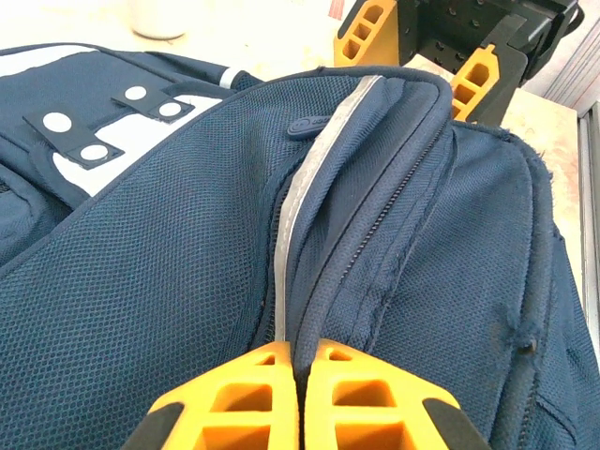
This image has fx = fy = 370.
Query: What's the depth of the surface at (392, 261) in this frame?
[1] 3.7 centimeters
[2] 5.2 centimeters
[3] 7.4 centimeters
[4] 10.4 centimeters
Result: [4] 10.4 centimeters
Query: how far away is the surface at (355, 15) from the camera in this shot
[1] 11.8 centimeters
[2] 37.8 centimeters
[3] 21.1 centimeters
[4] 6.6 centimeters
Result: [3] 21.1 centimeters
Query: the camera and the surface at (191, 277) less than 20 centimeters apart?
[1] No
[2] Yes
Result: [2] Yes
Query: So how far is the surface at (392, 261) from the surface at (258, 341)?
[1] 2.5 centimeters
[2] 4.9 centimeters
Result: [2] 4.9 centimeters
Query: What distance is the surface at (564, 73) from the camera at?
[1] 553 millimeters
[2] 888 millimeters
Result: [1] 553 millimeters
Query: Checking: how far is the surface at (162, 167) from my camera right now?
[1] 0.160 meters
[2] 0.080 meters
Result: [1] 0.160 meters
